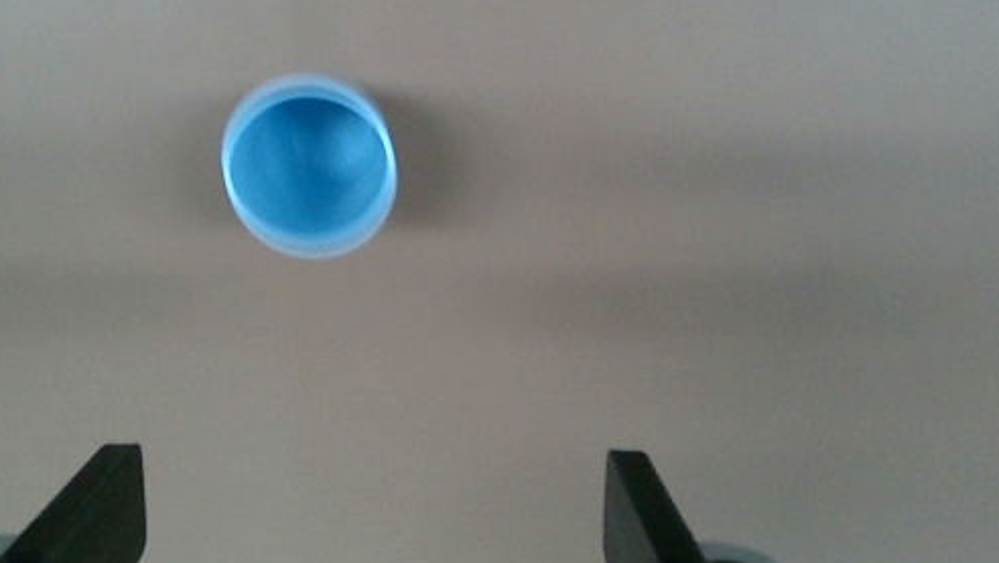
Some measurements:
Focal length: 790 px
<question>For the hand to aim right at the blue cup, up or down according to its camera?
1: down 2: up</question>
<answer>2</answer>
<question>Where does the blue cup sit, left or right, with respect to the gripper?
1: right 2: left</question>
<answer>2</answer>
